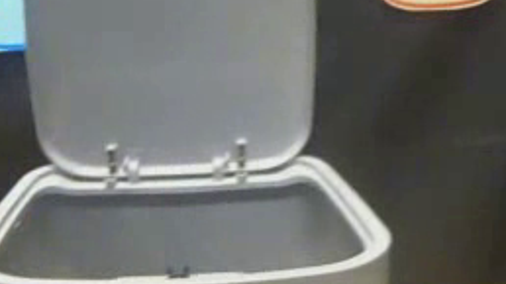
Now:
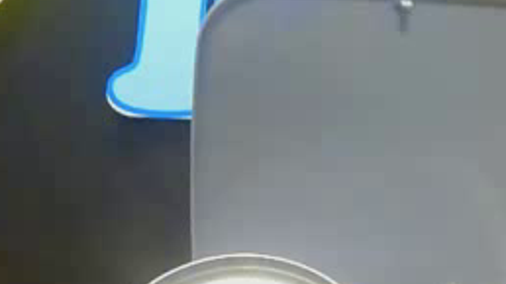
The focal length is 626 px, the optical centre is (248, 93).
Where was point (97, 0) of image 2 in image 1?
out of view
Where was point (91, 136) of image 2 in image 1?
out of view
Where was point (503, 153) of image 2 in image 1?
[262, 36]
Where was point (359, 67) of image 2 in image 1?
out of view
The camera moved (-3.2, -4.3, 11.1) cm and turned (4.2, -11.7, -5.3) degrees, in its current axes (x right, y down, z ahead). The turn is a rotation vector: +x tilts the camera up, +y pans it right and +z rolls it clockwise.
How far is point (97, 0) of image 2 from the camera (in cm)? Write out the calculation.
In image 1: out of view, so can't triangulate
Estimated depth ≈ 60.8 cm
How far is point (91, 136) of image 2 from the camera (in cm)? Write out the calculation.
In image 1: out of view, so can't triangulate
Estimated depth ≈ 60.7 cm
